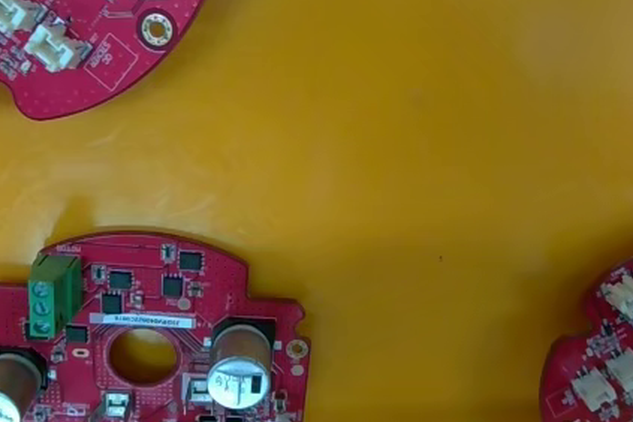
### Can u tell how long the metal cylinder near column 241, row 361 is
Measure in cm. No need to be exact. Answer in JSON.
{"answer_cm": 2}

### 3.2 cm wide hole, the metal cylinder near column 241, row 361 pass or not
Answer in JSON.
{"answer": true}

### How far from the camera would you say the metal cylinder near column 241, row 361 is? Measure in cm. No need to be exact. Answer in JSON.
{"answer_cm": 14}

